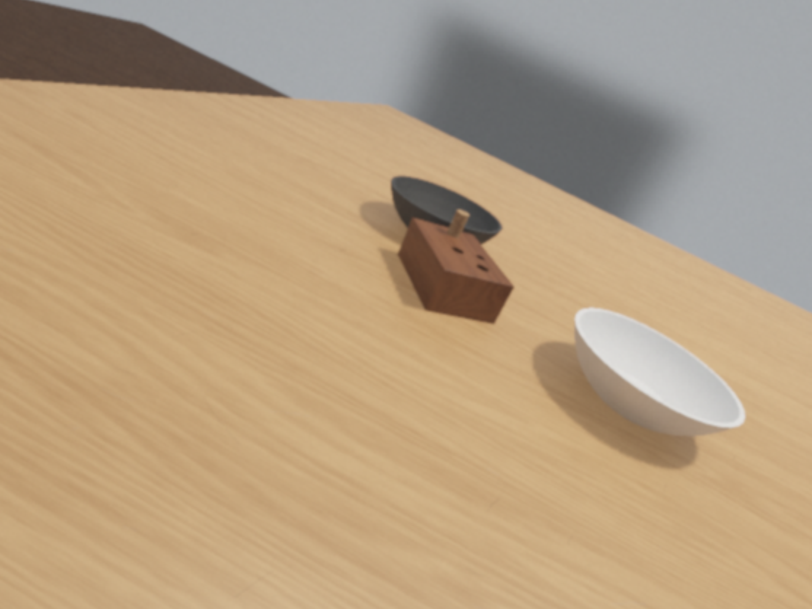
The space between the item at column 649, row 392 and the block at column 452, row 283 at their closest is 5 cm.
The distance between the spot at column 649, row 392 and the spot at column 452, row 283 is 16 cm.
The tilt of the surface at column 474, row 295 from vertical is 0 degrees.
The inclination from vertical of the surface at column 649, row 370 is 46 degrees.
